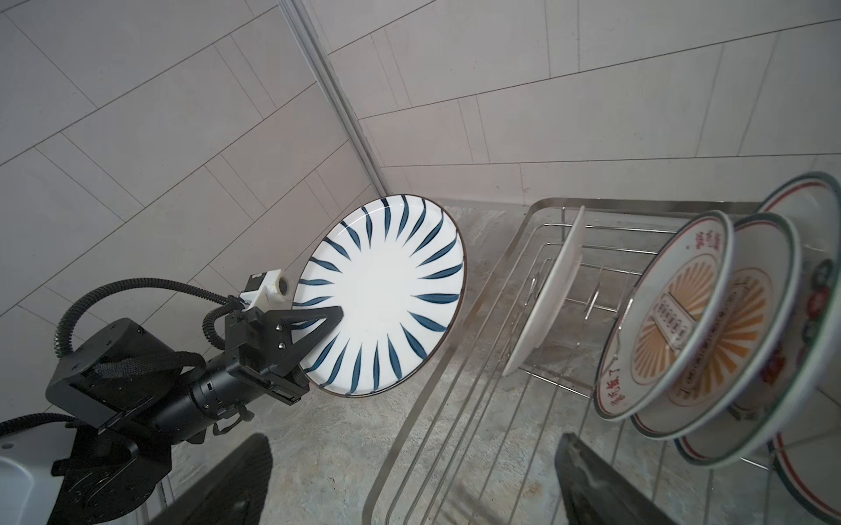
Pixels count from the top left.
Query: Test item: indicate whether the plain plate located at (552,290) is located left or right of the gripper.
Result: Right.
Query: Looking at this frame, how far are the fingertips from the sunburst plates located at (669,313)? [centimeters]
Result: 27.9 cm.
Query: The striped plate located at (387,295): still ahead of the fingertips after they advance 44 cm in the direction they face? Answer yes or no.
Result: No.
Query: Could you work out how far sideways the hand has to go to line up with the striped plate located at (387,295)? [centimeters]
Result: Left by 1.5 cm.
Query: What distance is the plain plate located at (552,290) from the camera at? [centimeters]
Result: 24.0 cm.
